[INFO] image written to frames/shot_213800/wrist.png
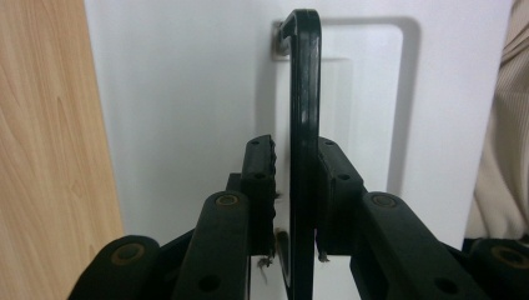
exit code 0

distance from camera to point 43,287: 35.6 cm
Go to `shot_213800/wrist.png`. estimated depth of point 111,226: 32.0 cm
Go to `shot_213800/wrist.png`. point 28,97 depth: 28.4 cm
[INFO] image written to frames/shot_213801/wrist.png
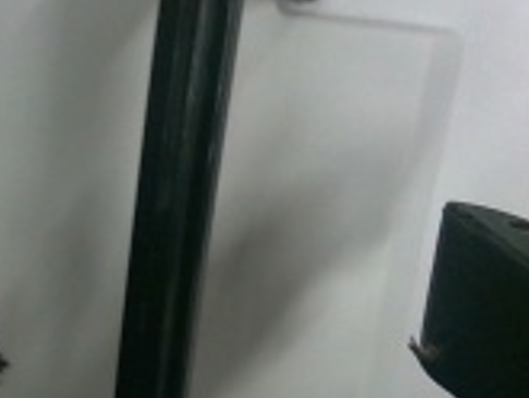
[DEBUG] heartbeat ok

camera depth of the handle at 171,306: 9.2 cm
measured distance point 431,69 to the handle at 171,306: 7.3 cm
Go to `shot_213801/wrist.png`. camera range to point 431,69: 13.8 cm
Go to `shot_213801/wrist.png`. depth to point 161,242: 9.0 cm
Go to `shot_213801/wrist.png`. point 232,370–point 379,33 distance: 7.1 cm
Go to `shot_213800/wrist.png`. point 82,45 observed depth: 26.4 cm
